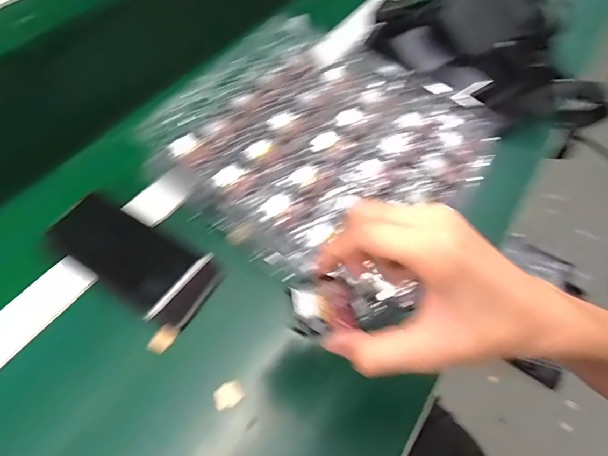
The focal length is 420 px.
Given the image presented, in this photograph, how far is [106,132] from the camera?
851 mm

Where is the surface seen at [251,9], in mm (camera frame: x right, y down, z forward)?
(-183, -751, 1434)

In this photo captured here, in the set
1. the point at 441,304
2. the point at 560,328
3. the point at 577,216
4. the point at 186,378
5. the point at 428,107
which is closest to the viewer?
the point at 441,304

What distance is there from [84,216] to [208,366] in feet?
1.102

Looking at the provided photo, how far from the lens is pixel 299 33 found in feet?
1.694

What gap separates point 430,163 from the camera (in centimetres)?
45.1

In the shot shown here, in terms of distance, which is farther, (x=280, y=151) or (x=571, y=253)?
(x=571, y=253)

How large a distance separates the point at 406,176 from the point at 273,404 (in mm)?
294

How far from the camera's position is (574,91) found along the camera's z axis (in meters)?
0.584

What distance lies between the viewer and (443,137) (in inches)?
18.28

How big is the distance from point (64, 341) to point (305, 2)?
139.5 centimetres

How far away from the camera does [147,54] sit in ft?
2.681

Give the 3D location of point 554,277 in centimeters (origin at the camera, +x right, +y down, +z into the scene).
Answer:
(68.3, 13.6, 122.5)

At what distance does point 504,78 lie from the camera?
521 millimetres

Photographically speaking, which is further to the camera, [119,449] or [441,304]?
[119,449]

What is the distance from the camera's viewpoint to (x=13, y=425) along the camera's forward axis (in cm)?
46.0

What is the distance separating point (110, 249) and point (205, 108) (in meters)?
0.173

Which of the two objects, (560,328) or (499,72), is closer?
(560,328)

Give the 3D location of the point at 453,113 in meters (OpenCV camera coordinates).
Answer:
(0.164, -0.128, 0.483)

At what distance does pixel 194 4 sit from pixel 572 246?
1.468 metres

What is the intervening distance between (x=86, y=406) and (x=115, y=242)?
0.279 meters

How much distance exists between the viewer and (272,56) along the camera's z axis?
513 millimetres

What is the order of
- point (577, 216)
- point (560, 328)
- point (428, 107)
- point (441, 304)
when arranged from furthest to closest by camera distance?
1. point (577, 216)
2. point (428, 107)
3. point (560, 328)
4. point (441, 304)
